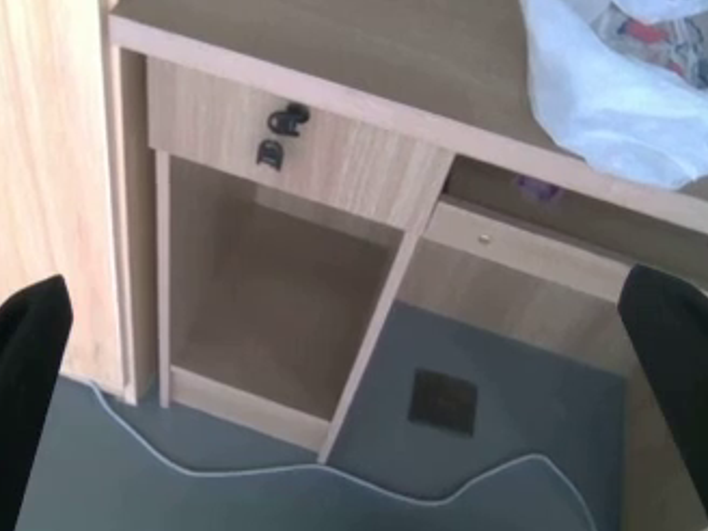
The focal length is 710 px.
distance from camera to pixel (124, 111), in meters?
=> 0.705m.
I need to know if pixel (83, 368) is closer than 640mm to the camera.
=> Nope.
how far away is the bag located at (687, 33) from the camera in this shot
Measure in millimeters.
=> 773mm.
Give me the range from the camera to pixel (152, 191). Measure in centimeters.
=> 85.6cm.
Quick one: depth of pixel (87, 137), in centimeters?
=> 71.6cm.
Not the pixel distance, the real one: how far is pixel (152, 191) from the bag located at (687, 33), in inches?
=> 23.9in.
